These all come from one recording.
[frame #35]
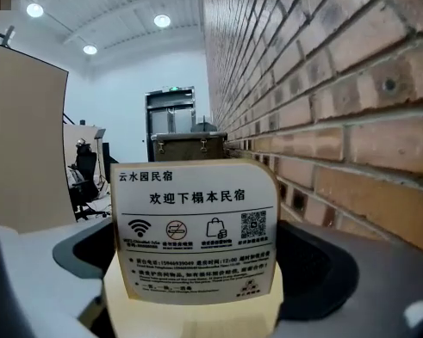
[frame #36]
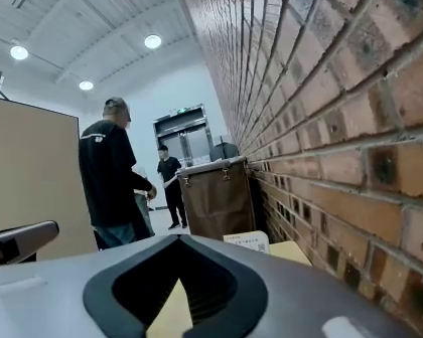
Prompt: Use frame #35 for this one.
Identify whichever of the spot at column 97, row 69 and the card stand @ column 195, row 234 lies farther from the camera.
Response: The spot at column 97, row 69 is further.

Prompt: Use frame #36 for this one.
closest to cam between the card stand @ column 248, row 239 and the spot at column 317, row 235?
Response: The spot at column 317, row 235 is the nearer one.

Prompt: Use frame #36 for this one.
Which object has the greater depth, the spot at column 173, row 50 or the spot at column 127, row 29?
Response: The spot at column 173, row 50, it's more distant.

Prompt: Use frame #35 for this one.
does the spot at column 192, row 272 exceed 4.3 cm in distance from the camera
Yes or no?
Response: yes

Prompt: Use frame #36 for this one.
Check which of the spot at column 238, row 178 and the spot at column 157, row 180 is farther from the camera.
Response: It would be the spot at column 157, row 180.

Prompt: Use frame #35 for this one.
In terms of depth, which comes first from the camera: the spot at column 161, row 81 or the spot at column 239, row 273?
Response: The spot at column 239, row 273 sits closer.

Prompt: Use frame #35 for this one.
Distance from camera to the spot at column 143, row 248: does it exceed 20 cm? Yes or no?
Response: no

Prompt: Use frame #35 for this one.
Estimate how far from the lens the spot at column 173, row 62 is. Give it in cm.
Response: It's 365.4 cm away.

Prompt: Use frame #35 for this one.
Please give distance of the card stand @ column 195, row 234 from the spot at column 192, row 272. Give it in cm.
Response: Roughly 3.3 cm.

